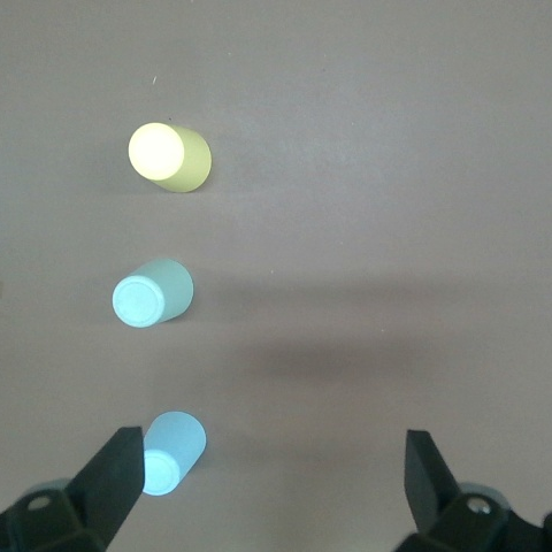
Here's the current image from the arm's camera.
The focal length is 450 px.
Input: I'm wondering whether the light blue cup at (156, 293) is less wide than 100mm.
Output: Yep
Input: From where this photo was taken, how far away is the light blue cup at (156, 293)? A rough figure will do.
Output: About 464mm
